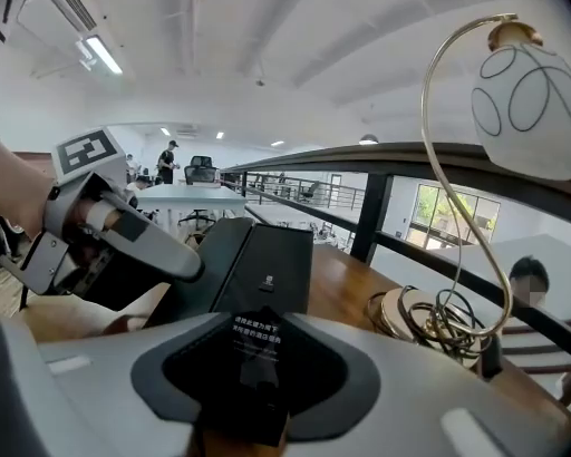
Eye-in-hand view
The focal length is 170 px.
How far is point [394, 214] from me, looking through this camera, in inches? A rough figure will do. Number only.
228
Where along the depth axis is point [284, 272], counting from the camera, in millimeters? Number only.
150
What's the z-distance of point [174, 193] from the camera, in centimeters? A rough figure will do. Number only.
102
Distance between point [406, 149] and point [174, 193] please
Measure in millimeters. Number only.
1252
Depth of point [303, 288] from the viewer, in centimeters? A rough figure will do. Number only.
14
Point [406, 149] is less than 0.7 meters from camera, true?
yes
